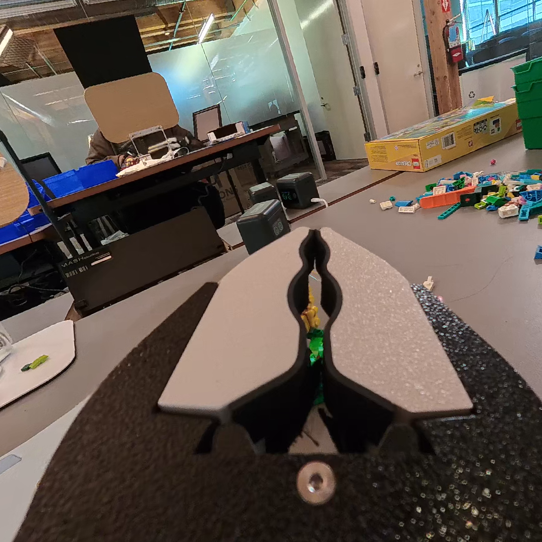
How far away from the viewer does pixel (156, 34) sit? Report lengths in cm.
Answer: 344.9cm
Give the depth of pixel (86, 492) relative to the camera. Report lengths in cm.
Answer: 5.8cm
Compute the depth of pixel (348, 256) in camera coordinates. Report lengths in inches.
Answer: 4.1in
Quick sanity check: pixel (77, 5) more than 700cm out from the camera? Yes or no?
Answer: no
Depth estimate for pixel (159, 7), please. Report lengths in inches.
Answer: 133.5in
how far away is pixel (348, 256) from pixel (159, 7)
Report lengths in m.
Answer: 4.390m
